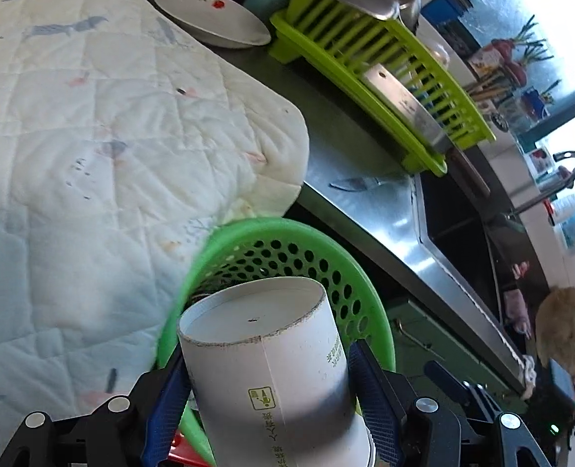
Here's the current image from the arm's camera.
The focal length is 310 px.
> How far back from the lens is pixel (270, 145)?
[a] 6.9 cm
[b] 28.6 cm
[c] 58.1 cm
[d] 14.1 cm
b
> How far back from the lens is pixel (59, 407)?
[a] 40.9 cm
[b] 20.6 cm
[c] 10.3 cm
c
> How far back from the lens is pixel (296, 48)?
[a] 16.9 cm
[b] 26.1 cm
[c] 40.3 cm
c
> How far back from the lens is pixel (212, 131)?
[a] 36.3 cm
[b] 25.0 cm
b
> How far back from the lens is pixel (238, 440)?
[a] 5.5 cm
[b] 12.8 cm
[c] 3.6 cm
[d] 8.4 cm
d
